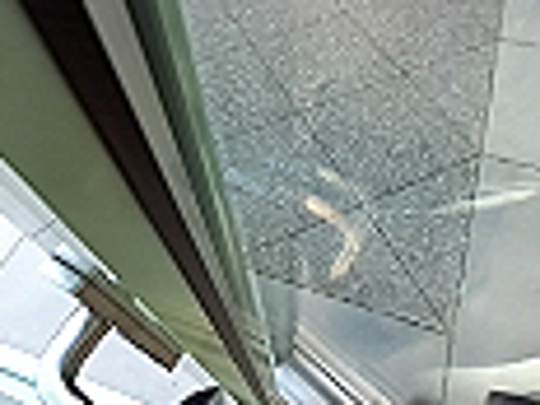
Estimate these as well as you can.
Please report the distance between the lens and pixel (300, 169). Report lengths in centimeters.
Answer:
approximately 136.7cm
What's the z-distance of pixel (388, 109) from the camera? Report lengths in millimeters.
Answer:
approximately 1426mm
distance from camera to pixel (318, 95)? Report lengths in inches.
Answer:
approximately 58.1in
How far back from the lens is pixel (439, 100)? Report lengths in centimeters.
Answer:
approximately 142.5cm
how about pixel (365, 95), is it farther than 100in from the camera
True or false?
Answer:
false
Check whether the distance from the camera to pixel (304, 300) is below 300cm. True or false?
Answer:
true
